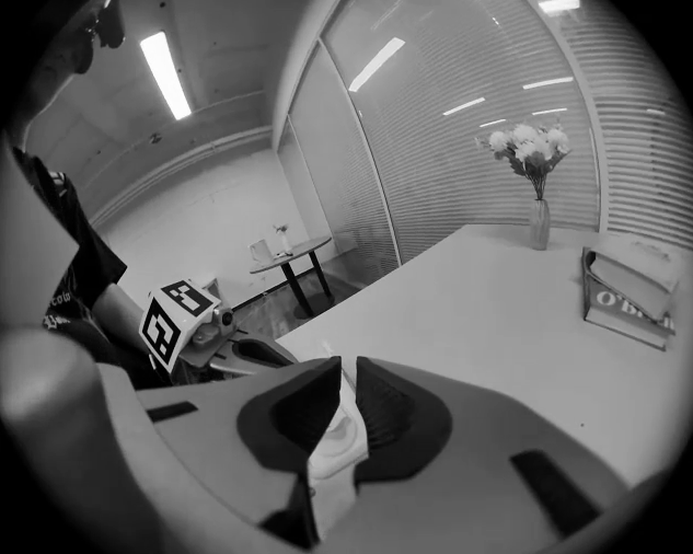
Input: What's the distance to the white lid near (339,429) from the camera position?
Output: 0.142 meters
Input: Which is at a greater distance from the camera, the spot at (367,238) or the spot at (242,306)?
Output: the spot at (242,306)
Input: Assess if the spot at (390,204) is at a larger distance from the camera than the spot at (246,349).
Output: yes
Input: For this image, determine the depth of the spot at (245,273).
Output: 2.888 meters
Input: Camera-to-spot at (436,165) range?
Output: 0.648 meters
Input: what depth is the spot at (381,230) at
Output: 1.248 meters
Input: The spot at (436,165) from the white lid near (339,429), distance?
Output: 0.969 meters
